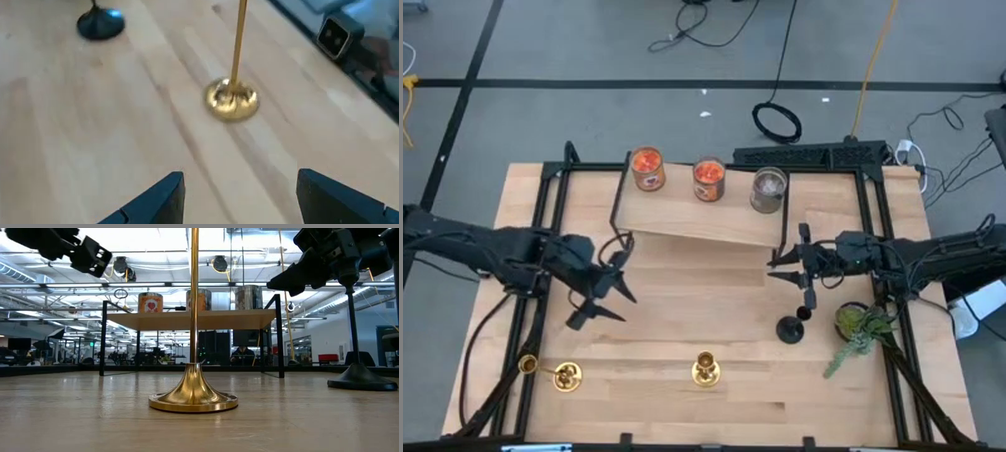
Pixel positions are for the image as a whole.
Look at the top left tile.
<question>I'd like to know the vertical offset, gripper frame, from my fingers' line to the black holder at (102, 21). Measure in millimetres. Number only. Count up as positive.</question>
<answer>+53</answer>
<question>Does the black holder at (102, 21) sit on the left-hand side of the gripper in this picture?</question>
<answer>Yes.</answer>
<question>How much further along its pointing direction must the tool tip go to reach the level of the black holder at (102, 21), in millimetres? Number only.</question>
<answer>358</answer>
